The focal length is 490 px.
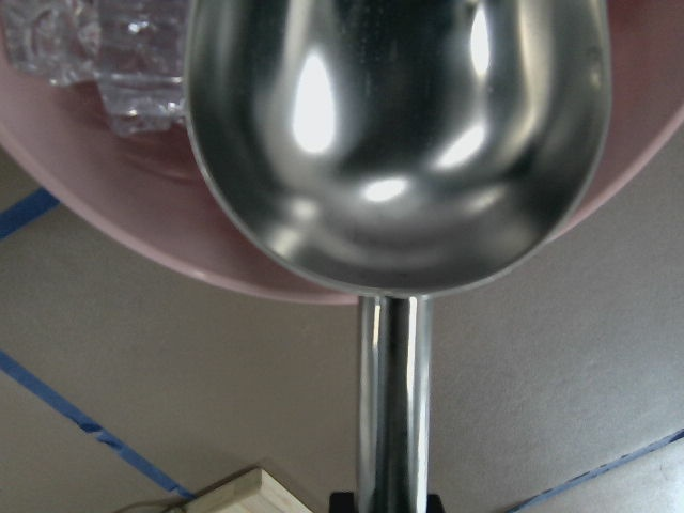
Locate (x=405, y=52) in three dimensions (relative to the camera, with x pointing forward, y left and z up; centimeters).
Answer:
(12.0, -1.5, 4.9)

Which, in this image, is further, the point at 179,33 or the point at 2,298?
the point at 2,298

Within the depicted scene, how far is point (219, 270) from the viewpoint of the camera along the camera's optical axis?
0.144 m

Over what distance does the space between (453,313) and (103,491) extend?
25.4cm

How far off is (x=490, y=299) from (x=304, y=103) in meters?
0.204

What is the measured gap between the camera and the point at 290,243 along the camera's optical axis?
0.391 feet

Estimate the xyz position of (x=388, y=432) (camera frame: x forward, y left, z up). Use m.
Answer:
(0.111, -0.010, -0.040)

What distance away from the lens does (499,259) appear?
0.116m

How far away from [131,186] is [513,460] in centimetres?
34.6

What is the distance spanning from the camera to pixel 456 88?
0.121 metres

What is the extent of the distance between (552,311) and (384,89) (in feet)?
0.750

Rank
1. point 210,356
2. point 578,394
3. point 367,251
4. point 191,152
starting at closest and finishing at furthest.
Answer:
1. point 367,251
2. point 191,152
3. point 210,356
4. point 578,394

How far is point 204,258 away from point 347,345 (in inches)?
6.30

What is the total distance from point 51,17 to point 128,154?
0.134ft

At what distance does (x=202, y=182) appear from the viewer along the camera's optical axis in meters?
0.163

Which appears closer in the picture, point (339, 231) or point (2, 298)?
point (339, 231)

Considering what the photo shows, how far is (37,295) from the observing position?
0.796ft

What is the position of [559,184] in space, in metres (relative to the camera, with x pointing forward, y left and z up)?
(0.119, -0.052, 0.017)

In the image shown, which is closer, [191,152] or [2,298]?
[191,152]

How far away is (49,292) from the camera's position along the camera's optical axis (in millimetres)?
243

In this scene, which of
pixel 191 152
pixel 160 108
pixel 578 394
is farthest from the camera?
pixel 578 394

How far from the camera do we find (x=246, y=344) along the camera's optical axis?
0.913 ft

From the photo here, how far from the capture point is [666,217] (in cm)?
27.8
